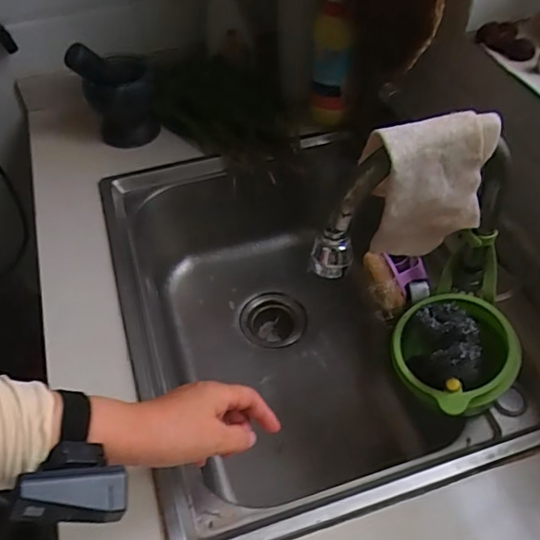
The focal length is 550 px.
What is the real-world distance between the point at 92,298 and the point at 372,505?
55.9cm

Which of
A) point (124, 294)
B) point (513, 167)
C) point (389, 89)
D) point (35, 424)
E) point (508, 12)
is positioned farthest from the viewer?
point (124, 294)

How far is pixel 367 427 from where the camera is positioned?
75.9 centimetres

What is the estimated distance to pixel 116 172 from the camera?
85.6 centimetres

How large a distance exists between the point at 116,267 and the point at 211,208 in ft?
0.60

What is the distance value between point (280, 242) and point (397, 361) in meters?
0.45

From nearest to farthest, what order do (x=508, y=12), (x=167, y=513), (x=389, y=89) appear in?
(x=167, y=513), (x=508, y=12), (x=389, y=89)

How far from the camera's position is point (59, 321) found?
87.1 centimetres

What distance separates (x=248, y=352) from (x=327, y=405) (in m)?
0.16

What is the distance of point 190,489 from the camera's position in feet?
1.81

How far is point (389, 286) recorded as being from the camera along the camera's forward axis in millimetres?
606

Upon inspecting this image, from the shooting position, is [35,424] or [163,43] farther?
[163,43]

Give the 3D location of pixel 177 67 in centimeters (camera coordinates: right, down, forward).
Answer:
(-14.8, -32.7, 88.0)

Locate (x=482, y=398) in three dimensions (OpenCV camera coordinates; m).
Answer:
(0.210, 0.127, 0.540)

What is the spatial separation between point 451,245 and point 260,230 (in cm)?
41.6

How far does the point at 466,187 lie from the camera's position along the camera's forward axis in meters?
0.48

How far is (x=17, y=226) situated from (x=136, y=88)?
1.470ft

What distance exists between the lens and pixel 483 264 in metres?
0.60

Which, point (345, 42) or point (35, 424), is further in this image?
point (345, 42)

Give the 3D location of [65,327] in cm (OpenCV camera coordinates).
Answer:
(-32.8, 9.3, 87.5)

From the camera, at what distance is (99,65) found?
2.626 feet

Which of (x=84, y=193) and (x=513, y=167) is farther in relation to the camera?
(x=84, y=193)

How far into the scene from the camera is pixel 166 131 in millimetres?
899
